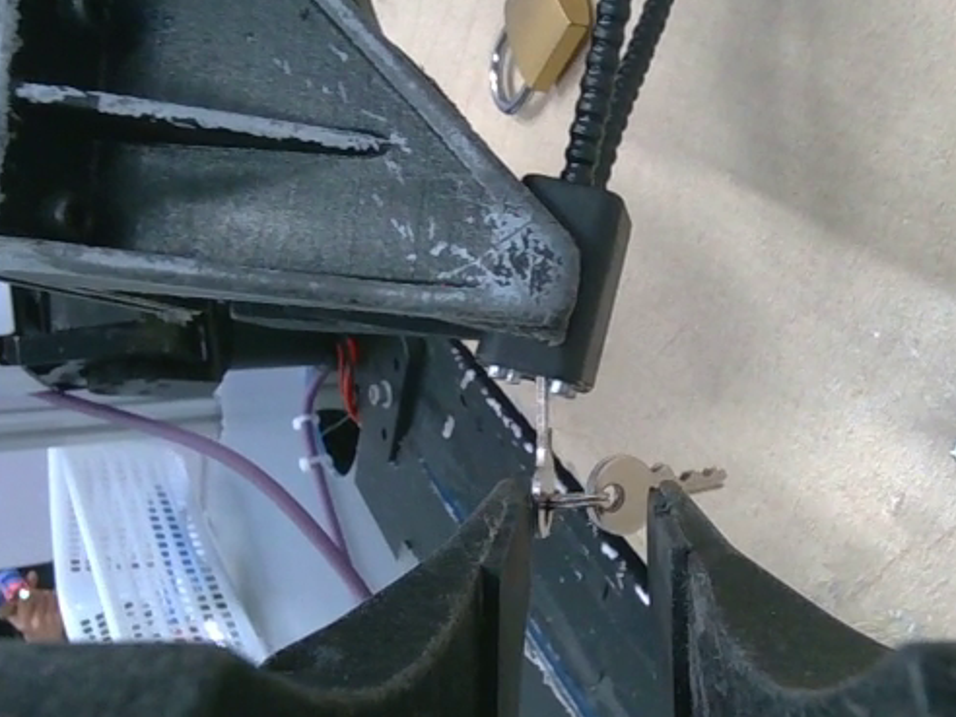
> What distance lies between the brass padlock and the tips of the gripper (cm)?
18.1 cm
